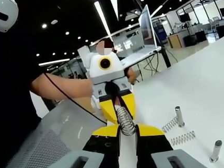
Which of pixel (115, 114) and the spring @ (125, 120) is at the greater distance from the camera? Answer in JSON. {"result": "pixel (115, 114)"}
Pixel (88, 38) is how far from the camera (mm)? A rough figure will do. Answer in JSON. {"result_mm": 4998}
farther from camera: pixel (154, 114) or pixel (192, 61)? Answer in JSON. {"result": "pixel (192, 61)"}
